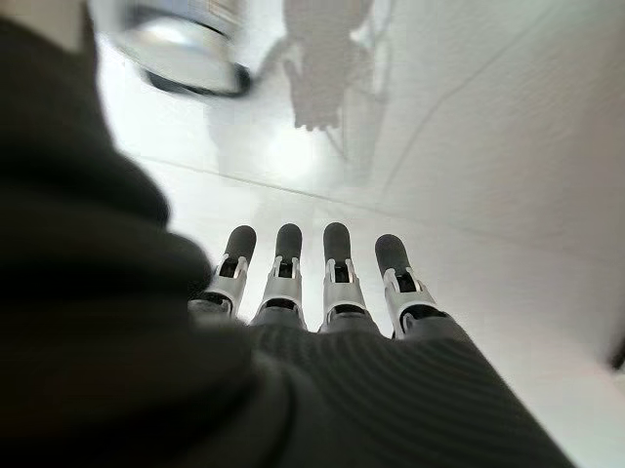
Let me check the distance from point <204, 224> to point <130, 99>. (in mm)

Approximately 242 millimeters

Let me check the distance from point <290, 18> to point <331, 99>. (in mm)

Approximately 129 millimeters

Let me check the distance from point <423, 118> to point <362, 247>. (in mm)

Approximately 227 millimeters

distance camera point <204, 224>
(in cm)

Approximately 55 centimeters

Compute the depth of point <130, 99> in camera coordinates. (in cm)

Approximately 49 centimeters

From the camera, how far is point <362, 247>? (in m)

Approximately 0.52 meters

